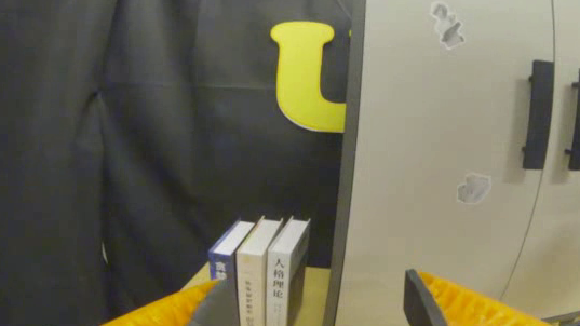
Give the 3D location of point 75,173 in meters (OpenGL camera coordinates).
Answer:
(-0.645, -0.060, -0.897)

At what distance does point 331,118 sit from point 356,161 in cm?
53.8

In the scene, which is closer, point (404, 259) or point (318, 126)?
point (404, 259)

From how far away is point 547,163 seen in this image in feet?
1.321

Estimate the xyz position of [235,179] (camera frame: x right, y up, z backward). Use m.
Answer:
(-0.164, -0.061, -1.043)

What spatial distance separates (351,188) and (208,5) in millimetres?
834

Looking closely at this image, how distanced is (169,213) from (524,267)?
992 mm

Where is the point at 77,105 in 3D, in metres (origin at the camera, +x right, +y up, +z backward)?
(-0.642, 0.168, -0.881)

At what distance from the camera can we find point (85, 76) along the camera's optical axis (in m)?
0.895

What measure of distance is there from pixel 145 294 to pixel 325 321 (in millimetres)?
907

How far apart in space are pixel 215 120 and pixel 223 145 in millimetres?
87

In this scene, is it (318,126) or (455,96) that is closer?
(455,96)

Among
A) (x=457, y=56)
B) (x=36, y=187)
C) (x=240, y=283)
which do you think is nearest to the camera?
(x=457, y=56)

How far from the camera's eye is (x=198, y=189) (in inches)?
41.61

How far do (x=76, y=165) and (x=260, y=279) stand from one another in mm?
701

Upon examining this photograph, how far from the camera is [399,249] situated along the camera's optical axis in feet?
1.545

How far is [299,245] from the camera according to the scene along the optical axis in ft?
2.166

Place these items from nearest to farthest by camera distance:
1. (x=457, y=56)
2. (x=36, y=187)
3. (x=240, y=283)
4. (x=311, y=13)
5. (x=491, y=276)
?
1. (x=457, y=56)
2. (x=491, y=276)
3. (x=240, y=283)
4. (x=36, y=187)
5. (x=311, y=13)

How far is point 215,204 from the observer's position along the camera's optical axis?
41.95 inches

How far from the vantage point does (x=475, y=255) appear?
45.6 cm

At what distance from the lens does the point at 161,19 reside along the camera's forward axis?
3.125 ft

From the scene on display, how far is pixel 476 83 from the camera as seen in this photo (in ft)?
1.299

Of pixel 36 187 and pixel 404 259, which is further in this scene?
pixel 36 187
